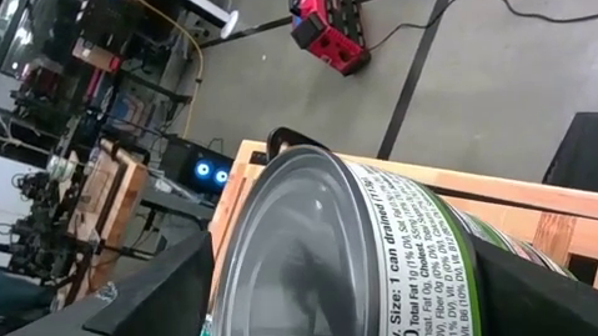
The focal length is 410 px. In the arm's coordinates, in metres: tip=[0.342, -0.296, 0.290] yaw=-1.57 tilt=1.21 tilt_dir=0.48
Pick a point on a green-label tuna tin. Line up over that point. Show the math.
Green-label tuna tin: pixel (347, 322)
Spot straight below the gripper: (340, 254)
Gap right in the picture ≈ 0.015 m
Gap up in the picture ≈ -0.024 m
Picture right, in the arm's axes = (cos(yaw), sin(yaw)) = (cos(-1.57), sin(-1.57)) = (0.001, -1.000)
Picture up, in the arm's axes = (-sin(yaw), cos(yaw)) = (1.000, 0.001)
Move = gap right × picture right + gap up × picture up = 0.015 × (0.001, -1.000) + (-0.024) × (1.000, 0.001) = (-0.024, -0.015) m
Target = tip + move = (0.342, -0.296) + (-0.024, -0.015) = (0.318, -0.311) m
Distance to move = √((-0.024)² + (-0.015)²) = 0.028 m
Lined up already (within 0.02 m)? 0.028 ≥ 0.02, so no
